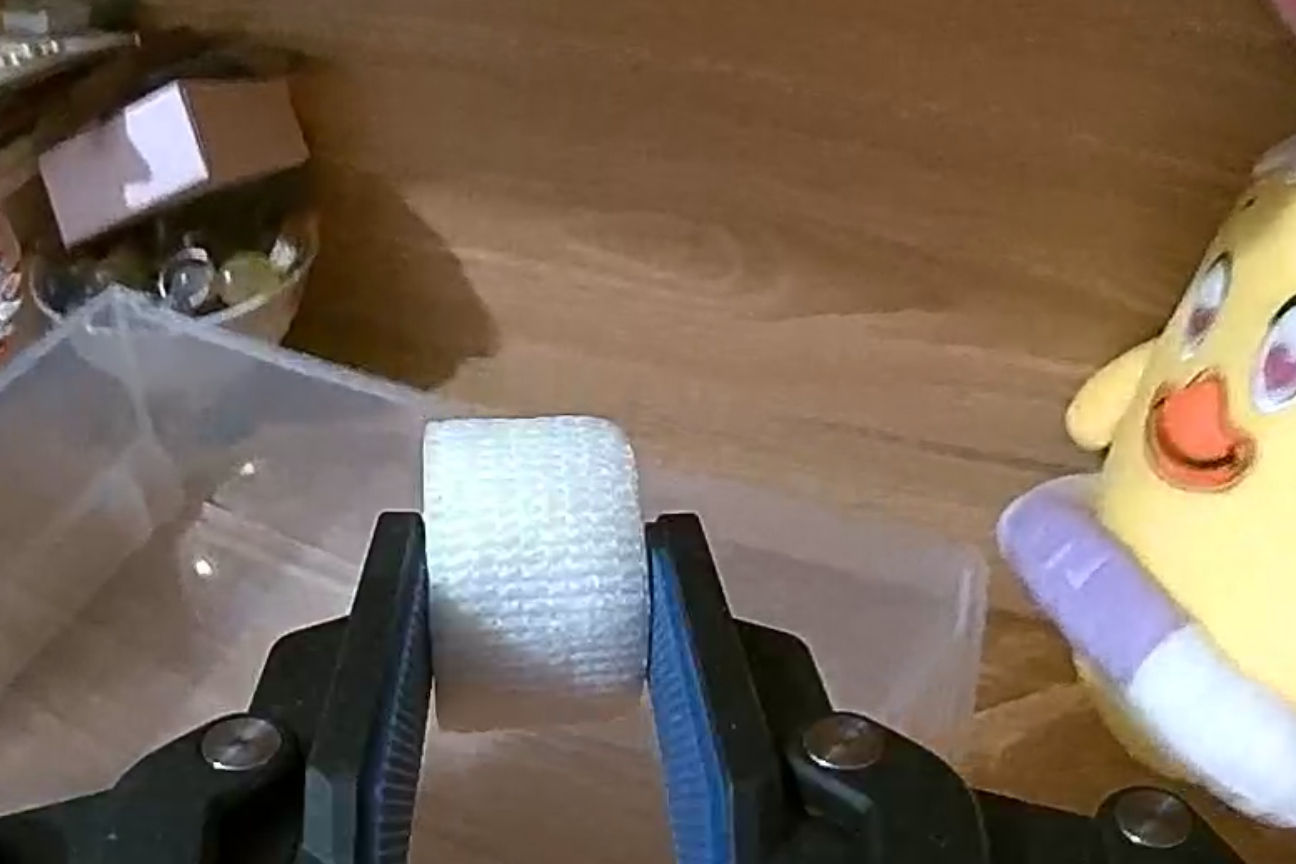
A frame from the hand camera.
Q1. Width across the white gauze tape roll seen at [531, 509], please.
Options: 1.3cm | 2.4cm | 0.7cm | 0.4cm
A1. 2.4cm

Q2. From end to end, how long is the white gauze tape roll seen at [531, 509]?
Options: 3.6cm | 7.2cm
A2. 3.6cm

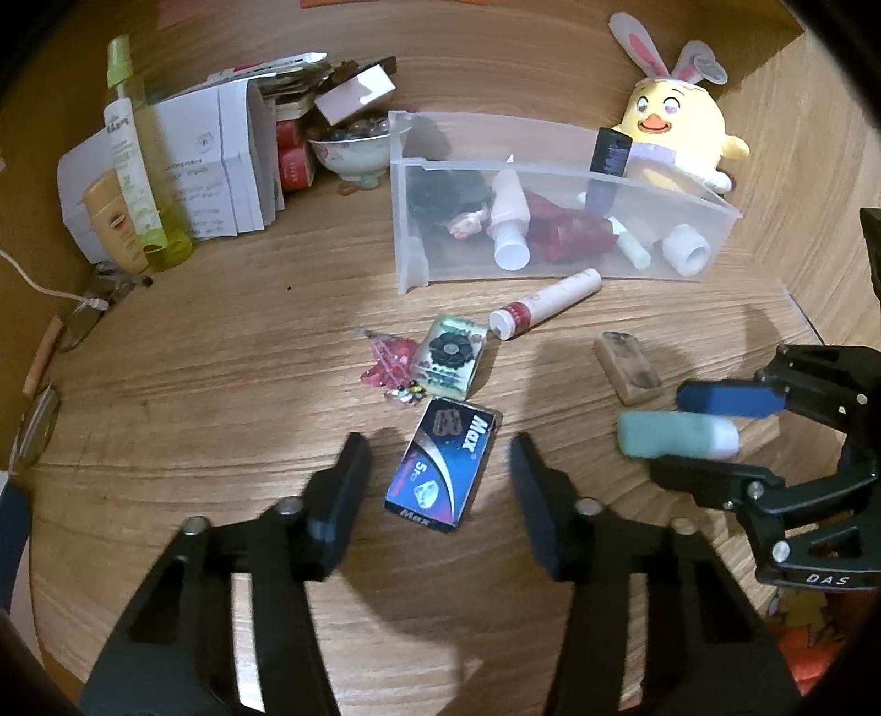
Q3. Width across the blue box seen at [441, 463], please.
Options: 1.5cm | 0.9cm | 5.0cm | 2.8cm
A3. 2.8cm

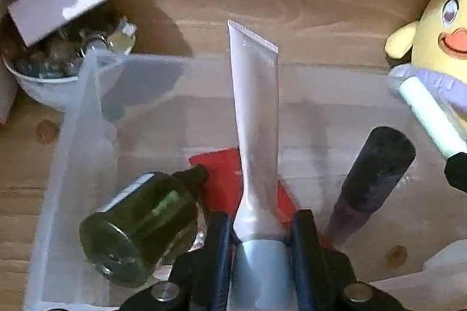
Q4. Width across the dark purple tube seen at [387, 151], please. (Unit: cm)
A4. 2.5cm.

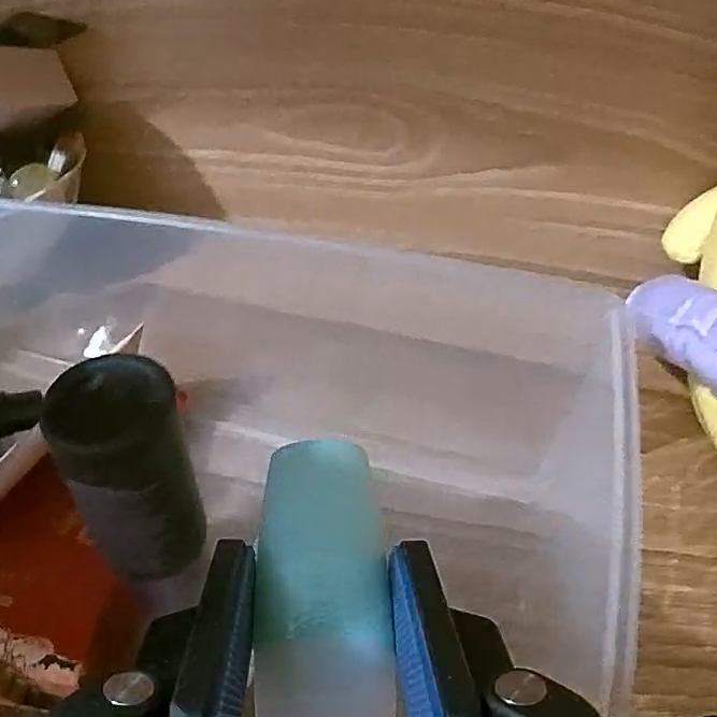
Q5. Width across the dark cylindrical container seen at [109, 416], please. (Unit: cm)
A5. 2.3cm.

